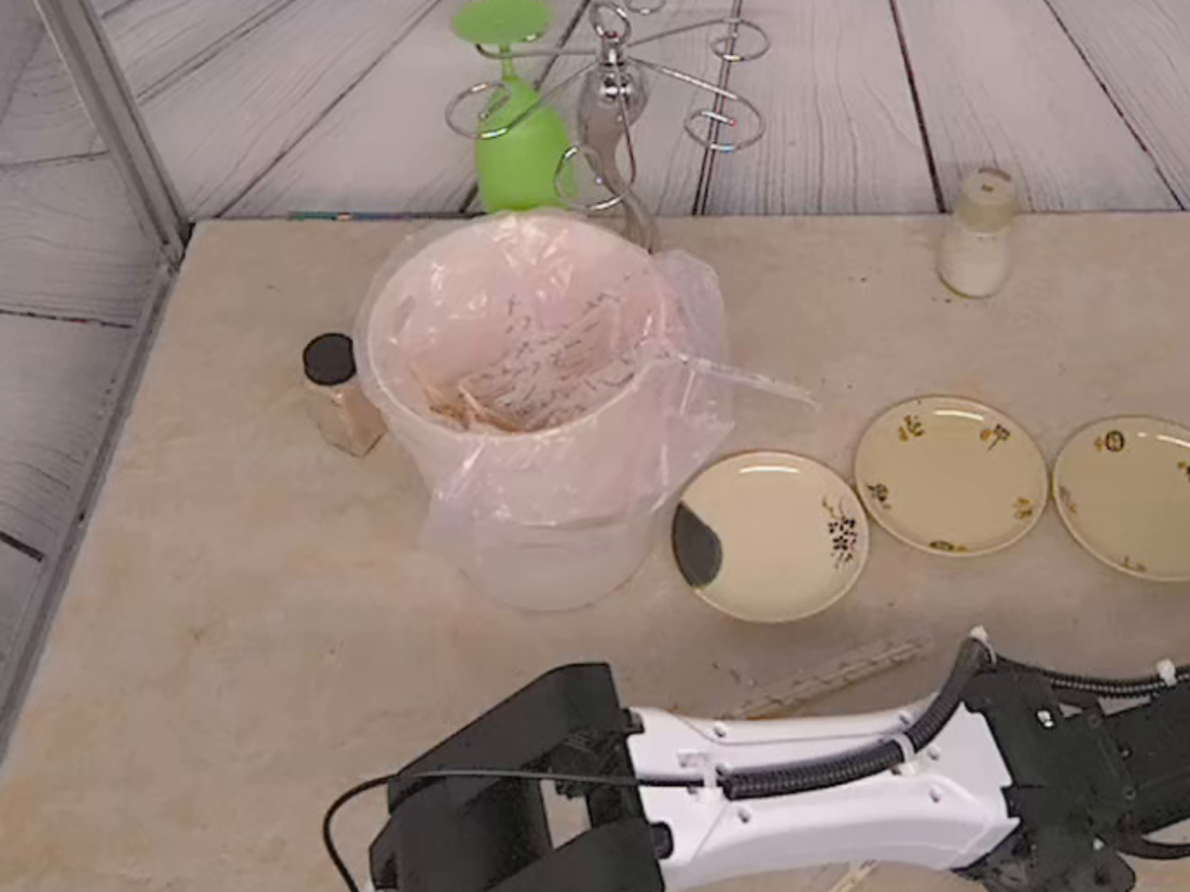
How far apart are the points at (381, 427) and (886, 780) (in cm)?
41.3
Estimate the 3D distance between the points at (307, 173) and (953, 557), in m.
0.695
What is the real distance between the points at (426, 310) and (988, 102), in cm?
56.3
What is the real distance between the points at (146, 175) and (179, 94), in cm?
9.1
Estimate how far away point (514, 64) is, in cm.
100.7
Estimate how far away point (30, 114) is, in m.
1.040
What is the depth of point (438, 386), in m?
0.917
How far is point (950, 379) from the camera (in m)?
1.122
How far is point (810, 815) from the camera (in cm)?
50.5
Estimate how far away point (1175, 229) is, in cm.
124.2
